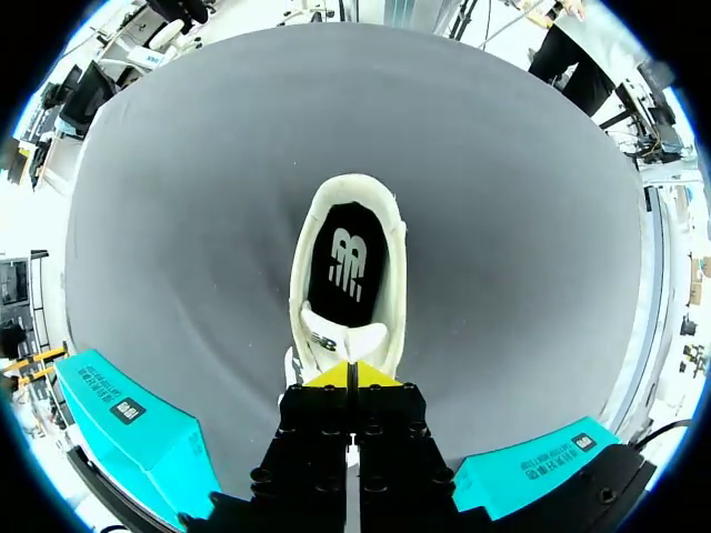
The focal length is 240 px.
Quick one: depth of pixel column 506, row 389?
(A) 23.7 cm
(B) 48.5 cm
A
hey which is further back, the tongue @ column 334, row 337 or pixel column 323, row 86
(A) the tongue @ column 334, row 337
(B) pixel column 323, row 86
B
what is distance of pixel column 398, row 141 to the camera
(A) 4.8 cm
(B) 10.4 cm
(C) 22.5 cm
C
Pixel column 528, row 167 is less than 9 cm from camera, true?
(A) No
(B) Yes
A
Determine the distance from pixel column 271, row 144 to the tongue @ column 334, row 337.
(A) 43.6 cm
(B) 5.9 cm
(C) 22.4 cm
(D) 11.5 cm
C
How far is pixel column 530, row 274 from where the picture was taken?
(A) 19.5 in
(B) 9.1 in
B
